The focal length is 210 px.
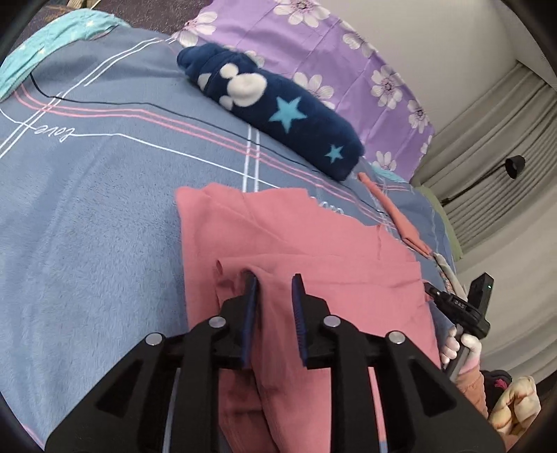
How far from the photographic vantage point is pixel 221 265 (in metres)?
0.13

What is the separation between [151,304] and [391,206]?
52.2 centimetres

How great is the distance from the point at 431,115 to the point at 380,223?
1401 mm

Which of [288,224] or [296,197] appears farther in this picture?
[296,197]

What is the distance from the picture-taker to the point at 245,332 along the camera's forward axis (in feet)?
0.24

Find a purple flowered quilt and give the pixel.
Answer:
(330, 41)

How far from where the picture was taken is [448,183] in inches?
43.52

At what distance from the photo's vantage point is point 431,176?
123.1 centimetres

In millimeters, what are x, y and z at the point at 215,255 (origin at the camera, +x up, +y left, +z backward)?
(-19, 39, -135)

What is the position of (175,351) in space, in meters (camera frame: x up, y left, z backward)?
(-0.045, 0.036, -0.061)

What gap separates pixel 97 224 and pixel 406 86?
1346mm

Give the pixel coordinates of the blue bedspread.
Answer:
[87,209]

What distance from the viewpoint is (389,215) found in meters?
0.46

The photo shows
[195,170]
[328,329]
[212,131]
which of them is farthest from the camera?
[212,131]

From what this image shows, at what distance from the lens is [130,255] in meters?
0.12

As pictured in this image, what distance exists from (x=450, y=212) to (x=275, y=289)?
59.14 inches

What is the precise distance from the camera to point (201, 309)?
11.4 centimetres

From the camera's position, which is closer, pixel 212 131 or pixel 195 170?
pixel 195 170

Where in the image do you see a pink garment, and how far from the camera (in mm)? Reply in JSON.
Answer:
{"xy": [296, 237], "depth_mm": 199}

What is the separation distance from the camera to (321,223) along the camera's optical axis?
9.31 inches
